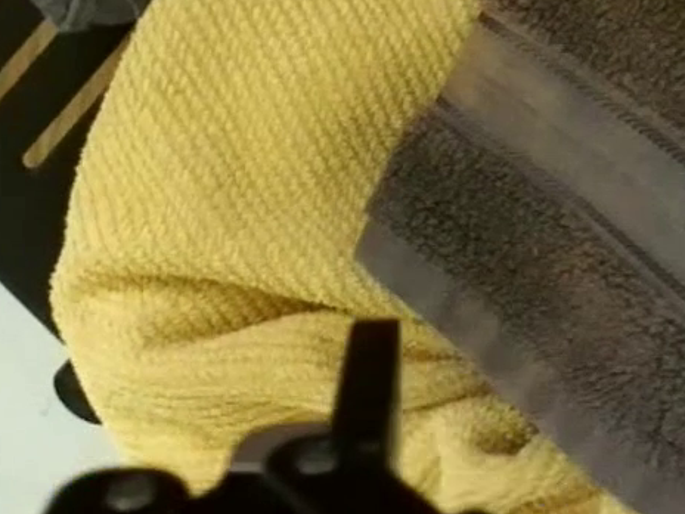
Is the spot at pixel (493, 403) nearer the camera than the spot at pixel (344, 507), or is it the reverse?
=> The spot at pixel (344, 507), by the look of it.
What distance separates the spot at pixel (303, 457) from the camera? Answer in m. A rough figure will do.
=> Somewhere near 0.12 m.
depth of the spot at pixel (173, 142)
Answer in m. A rough figure will do.
=> It's about 0.36 m away.
Taking depth into account, what's the distance between the spot at pixel (173, 142) and the spot at pixel (464, 499)? Answer in m. A rough figure will do.
=> Around 0.15 m.
Camera-to-spot at pixel (464, 499) range? Answer in m. A rough figure will do.
=> 0.32 m from the camera.
